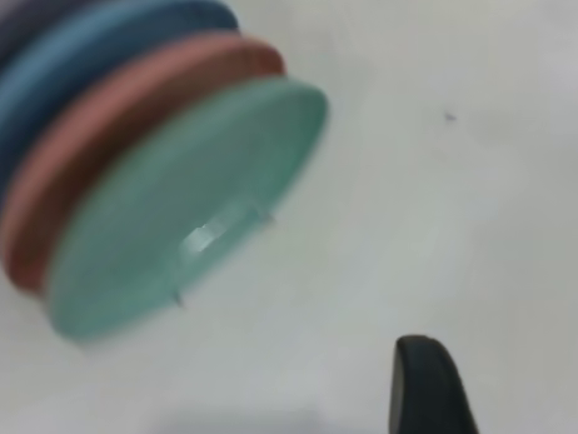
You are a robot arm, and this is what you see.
Prompt: How far do you reckon the spot at pixel (538, 48) is from the spot at pixel (312, 59) in centimeters? Format: JSON
Response: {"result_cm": 16.5}

Prompt: Point to the green plate. Format: JSON
Response: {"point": [185, 213]}

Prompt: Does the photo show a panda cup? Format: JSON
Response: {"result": false}

